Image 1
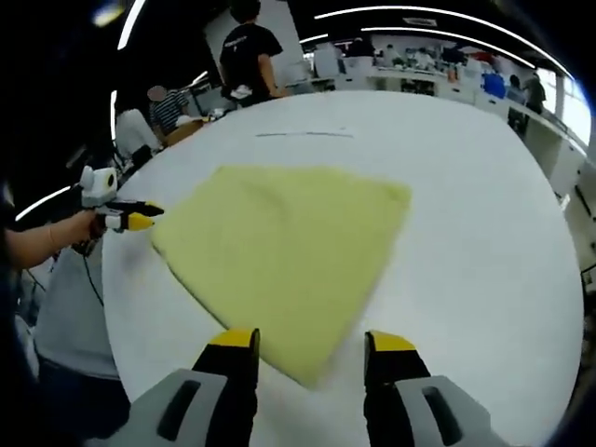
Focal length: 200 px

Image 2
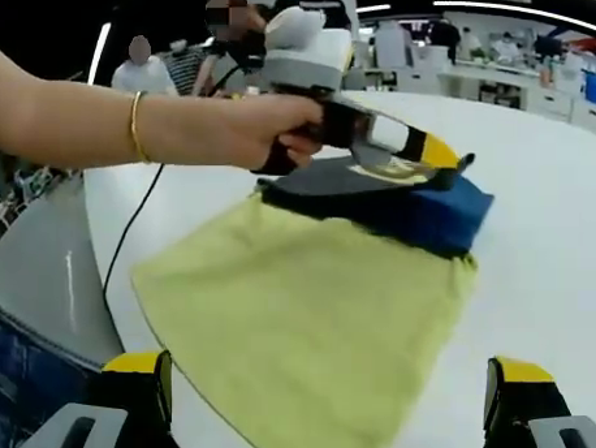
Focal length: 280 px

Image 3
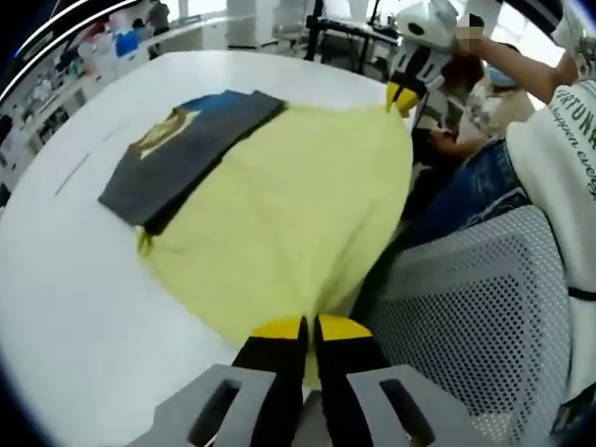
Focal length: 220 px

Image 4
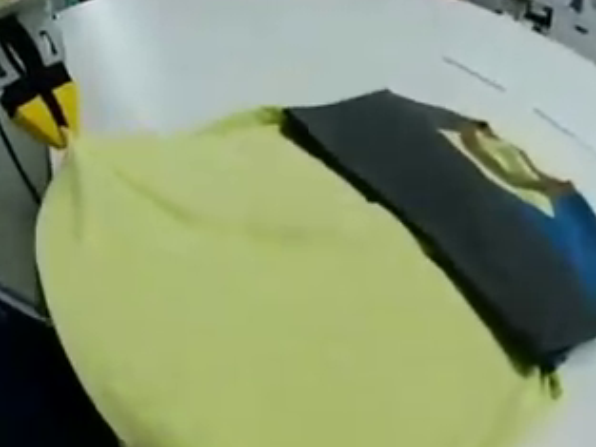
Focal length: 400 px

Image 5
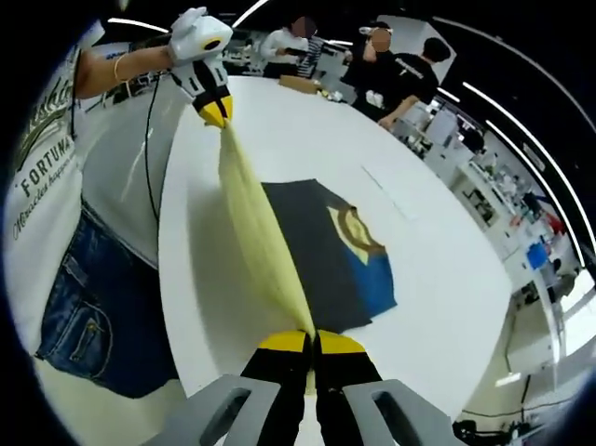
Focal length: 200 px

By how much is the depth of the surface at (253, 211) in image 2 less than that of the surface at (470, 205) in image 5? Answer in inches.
114.2 inches
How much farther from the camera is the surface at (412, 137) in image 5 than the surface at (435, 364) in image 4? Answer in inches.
92.8 inches
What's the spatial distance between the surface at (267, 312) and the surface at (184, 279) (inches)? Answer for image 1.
4.7 inches
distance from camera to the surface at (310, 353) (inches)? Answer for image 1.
4.9 inches
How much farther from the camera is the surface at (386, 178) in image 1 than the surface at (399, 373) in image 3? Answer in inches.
7.0 inches
